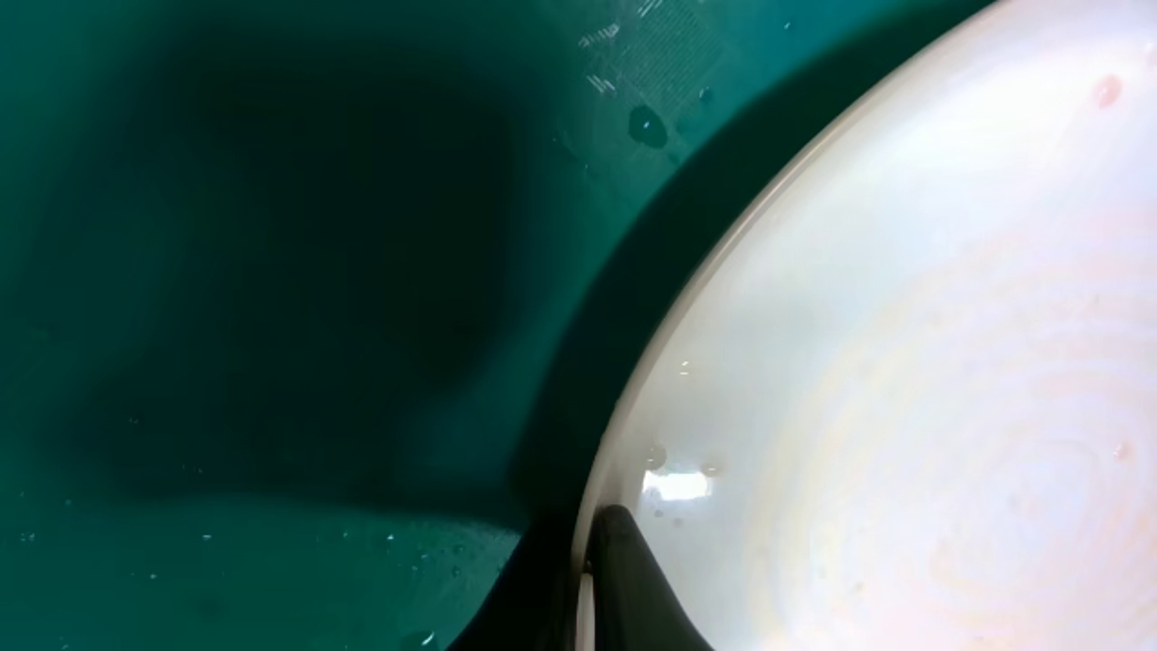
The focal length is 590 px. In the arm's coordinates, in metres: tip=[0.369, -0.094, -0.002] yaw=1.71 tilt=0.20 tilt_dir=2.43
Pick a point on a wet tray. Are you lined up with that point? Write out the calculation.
Wet tray: at (272, 272)
Going straight down, the gripper lands at: (572, 518)
Offset right in the picture ≈ -0.042 m
Offset up in the picture ≈ 0.043 m
Picture right, in the arm's axes = (cos(yaw), sin(yaw)) = (cos(1.71), sin(1.71)) = (-0.139, 0.990)
Picture up, in the arm's axes = (-sin(yaw), cos(yaw)) = (-0.990, -0.139)
Move = offset right × picture right + offset up × picture up = -0.042 × (-0.139, 0.990) + 0.043 × (-0.990, -0.139) = (-0.037, -0.048) m
Goal = tip + move = (0.369, -0.094) + (-0.037, -0.048) = (0.332, -0.142) m
Distance to move = √((-0.037)² + (-0.048)²) = 0.061 m
Lined up (within 0.02 m)? 0.061 ≥ 0.02, so no
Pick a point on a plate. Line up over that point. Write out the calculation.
Plate: at (906, 362)
Going straight down, the gripper lands at: (572, 518)
Offset right in the picture ≈ 0.055 m
Offset up in the picture ≈ 0.027 m
Picture right, in the arm's axes = (cos(yaw), sin(yaw)) = (cos(1.71), sin(1.71)) = (-0.139, 0.990)
Picture up, in the arm's axes = (-sin(yaw), cos(yaw)) = (-0.990, -0.139)
Move = offset right × picture right + offset up × picture up = 0.055 × (-0.139, 0.990) + 0.027 × (-0.990, -0.139) = (-0.034, 0.051) m
Goal = tip + move = (0.369, -0.094) + (-0.034, 0.051) = (0.335, -0.043) m
Distance to move = √((-0.034)² + 0.051²) = 0.061 m
Lined up before moving (within 0.02 m)? 0.061 ≥ 0.02, so no
